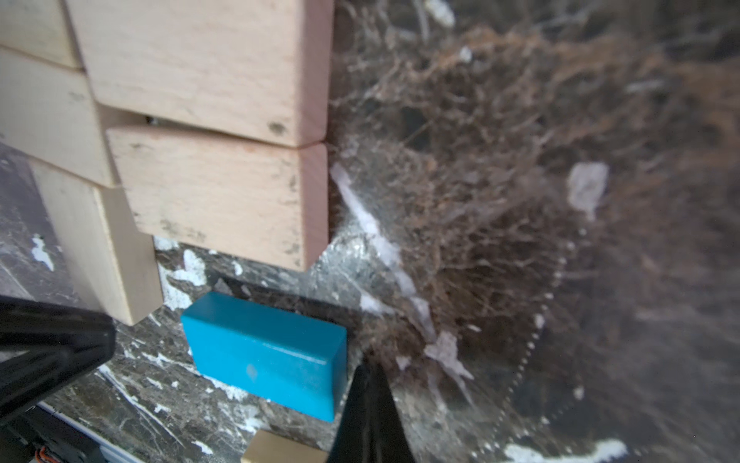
[INFO] the teal rectangular block located at <276, 352> width (real): 3 cm
[INFO] the teal rectangular block located at <276, 352> long side: 6 cm
[INFO] the narrower tan block located at <109, 251> range from camera: 9 cm
